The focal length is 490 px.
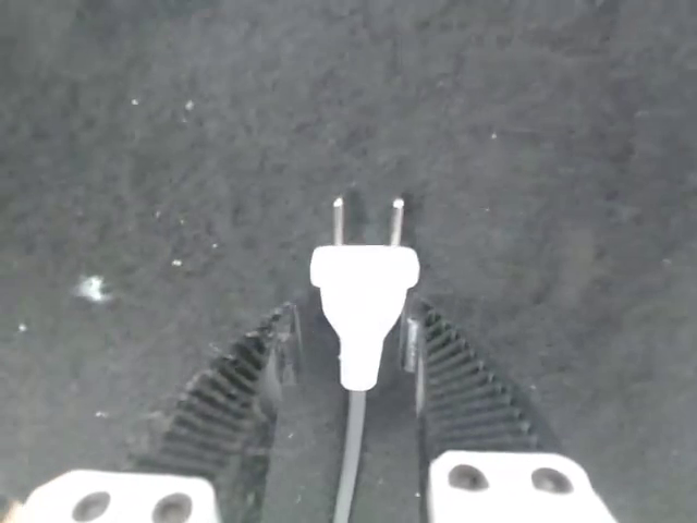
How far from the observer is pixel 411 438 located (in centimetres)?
14.1

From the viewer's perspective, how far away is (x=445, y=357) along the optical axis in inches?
4.08

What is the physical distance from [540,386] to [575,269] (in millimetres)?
36

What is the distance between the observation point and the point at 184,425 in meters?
0.088

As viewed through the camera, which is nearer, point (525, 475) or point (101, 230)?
point (525, 475)

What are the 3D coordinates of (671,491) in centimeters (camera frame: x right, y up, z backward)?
(10.6, -7.7, -15.8)

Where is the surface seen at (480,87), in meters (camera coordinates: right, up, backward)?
(0.029, 0.035, -0.105)

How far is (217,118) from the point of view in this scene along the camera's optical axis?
104mm

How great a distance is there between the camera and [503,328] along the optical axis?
0.425 ft

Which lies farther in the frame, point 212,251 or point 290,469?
point 290,469

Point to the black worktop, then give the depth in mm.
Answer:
(163, 110), 103 mm

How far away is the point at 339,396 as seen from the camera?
13.4cm

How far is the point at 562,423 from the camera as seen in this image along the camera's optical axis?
0.143 meters

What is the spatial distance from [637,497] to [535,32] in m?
0.146

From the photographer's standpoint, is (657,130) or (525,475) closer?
(525,475)

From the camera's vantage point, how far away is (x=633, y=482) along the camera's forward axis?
0.509 ft

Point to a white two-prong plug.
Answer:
(364,286)

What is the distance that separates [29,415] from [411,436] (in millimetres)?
102

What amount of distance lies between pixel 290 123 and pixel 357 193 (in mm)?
21
